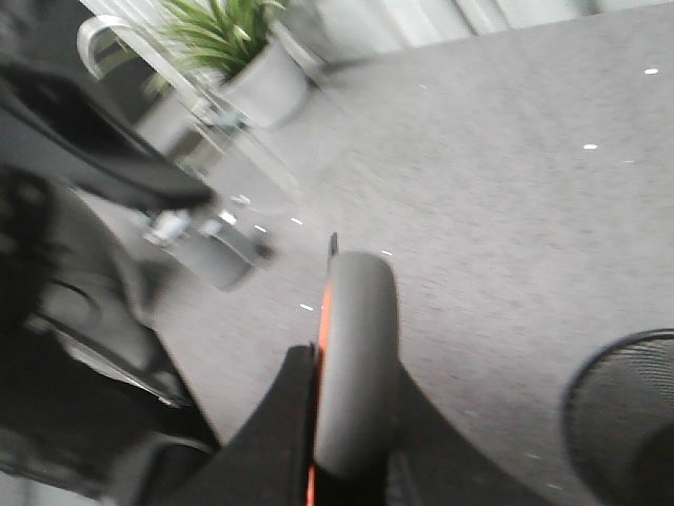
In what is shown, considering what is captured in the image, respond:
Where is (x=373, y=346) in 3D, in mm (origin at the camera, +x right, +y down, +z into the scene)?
(5, 15, 74)

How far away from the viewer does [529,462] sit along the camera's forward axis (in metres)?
0.343

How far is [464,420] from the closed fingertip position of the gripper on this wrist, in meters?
0.306

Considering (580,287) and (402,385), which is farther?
(580,287)

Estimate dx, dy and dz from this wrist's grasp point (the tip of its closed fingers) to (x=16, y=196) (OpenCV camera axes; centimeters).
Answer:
(-12.2, -4.9, 7.8)

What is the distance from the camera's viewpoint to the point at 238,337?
0.661 meters

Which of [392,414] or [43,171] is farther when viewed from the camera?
[43,171]

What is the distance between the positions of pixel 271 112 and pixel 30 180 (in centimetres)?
92.3

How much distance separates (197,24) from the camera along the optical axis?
3.247 feet

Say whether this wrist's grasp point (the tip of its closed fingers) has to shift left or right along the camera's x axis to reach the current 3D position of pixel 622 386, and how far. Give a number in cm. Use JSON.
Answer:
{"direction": "right", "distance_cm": 14.4}

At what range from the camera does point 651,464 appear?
0.293m

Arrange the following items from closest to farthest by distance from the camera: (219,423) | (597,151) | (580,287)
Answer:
(580,287) < (597,151) < (219,423)

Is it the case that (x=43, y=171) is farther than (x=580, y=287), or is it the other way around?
(x=580, y=287)

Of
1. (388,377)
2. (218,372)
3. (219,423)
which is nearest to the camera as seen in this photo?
(388,377)

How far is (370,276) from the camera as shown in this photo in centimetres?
8.1

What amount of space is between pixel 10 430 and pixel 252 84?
2.702ft

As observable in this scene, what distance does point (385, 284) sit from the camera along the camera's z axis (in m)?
0.081

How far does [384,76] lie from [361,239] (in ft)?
1.319

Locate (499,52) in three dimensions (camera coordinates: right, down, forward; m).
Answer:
(0.213, -0.254, 0.697)

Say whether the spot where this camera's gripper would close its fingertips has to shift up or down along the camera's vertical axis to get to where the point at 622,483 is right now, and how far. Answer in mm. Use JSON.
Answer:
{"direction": "down", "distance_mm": 104}

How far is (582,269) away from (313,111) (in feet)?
2.395

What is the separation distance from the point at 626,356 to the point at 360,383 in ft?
0.766

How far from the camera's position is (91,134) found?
0.601 ft

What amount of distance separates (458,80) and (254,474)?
2.373 ft

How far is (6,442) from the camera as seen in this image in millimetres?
349

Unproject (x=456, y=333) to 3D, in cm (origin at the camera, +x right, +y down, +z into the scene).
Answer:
(10.0, 7.9, 44.6)

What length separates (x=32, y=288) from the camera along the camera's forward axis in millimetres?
242
